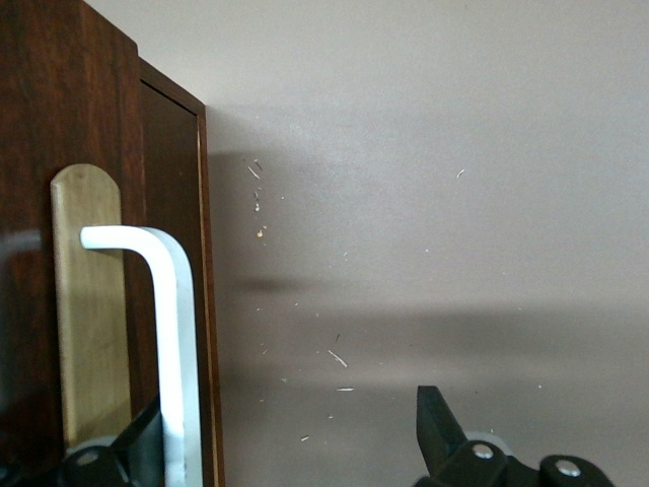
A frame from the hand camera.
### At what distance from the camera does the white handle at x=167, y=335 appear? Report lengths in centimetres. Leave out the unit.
11.9

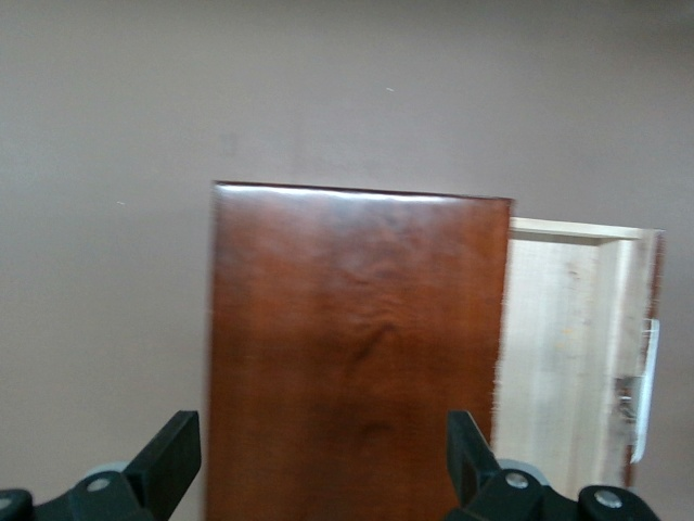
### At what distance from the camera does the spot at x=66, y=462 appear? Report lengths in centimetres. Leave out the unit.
59.5

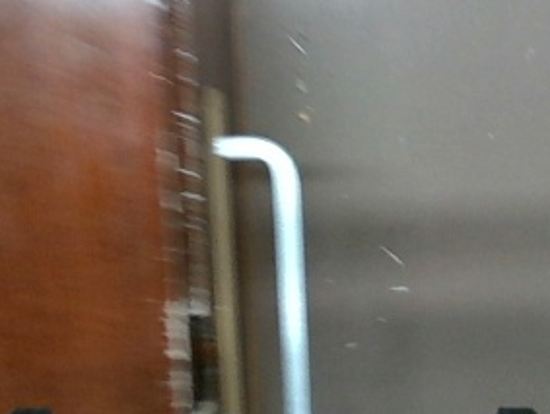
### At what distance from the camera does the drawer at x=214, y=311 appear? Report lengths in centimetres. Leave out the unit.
31.3

